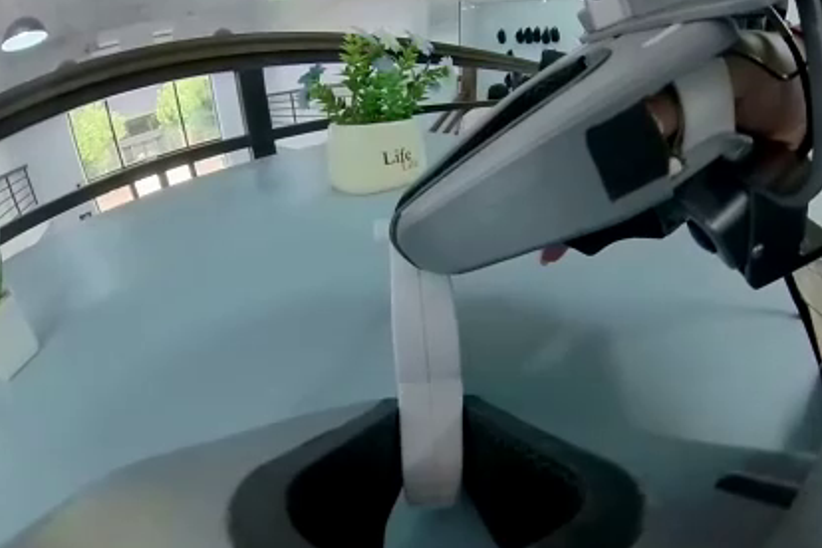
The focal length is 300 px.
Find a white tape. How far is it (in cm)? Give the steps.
Position in the image: (427, 344)
Edges: (396, 376), (459, 372)
Apparent span = √((459 - 396)² + (376 - 372)²) = 63 px
Physical span ≈ 2.1 cm
Depth = focal length · physical span / apparent span = 300 · 2.1 / 63 = 10.0 cm
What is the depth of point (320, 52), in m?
0.650
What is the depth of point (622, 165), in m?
0.058
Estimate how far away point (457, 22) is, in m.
3.753
